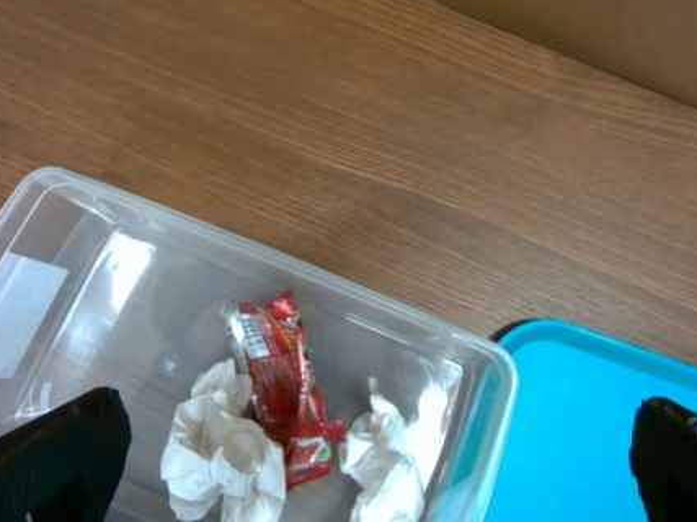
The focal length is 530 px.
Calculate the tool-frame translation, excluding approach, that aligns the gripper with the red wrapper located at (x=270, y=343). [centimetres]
7.6 cm to the left, 15.5 cm down.
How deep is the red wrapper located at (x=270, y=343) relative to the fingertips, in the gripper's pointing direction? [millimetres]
219 mm.
